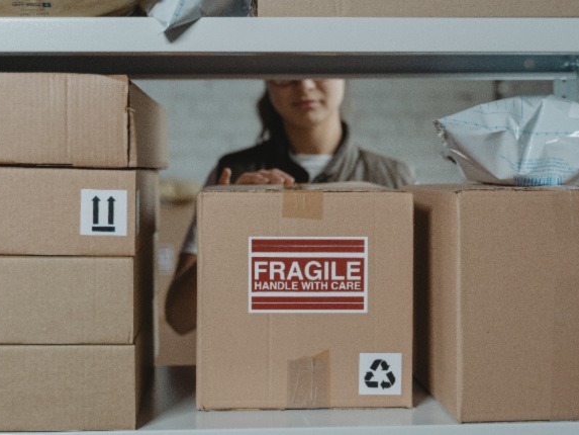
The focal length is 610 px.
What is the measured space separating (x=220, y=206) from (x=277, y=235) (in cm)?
8

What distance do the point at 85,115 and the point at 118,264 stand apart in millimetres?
184

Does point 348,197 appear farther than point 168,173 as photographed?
No

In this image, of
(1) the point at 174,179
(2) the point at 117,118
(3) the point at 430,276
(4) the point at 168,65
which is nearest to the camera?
(2) the point at 117,118

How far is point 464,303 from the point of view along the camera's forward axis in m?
0.77

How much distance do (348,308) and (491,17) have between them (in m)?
0.41

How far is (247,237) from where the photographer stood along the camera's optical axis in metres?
0.78

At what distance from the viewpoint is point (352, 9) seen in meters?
0.77

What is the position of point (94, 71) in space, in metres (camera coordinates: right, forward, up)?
(-0.34, 1.08, 0.26)

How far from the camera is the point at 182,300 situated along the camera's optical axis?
1.64m

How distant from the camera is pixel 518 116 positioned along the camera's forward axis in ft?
2.67

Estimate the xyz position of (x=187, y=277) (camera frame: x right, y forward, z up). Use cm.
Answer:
(-27, 164, -16)

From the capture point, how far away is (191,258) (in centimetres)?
159

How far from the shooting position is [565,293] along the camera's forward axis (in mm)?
774

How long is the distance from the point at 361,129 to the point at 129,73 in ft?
9.52

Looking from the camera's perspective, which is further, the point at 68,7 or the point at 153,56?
the point at 153,56

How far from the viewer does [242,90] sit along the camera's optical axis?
3.76m

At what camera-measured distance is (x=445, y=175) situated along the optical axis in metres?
3.86

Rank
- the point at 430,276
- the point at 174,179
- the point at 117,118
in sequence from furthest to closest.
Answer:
the point at 174,179 → the point at 430,276 → the point at 117,118

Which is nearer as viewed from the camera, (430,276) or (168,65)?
(430,276)

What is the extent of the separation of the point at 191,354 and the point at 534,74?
1.87 metres

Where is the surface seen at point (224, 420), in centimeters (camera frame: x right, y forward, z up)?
(-8, 78, -26)

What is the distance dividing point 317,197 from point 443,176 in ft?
10.6
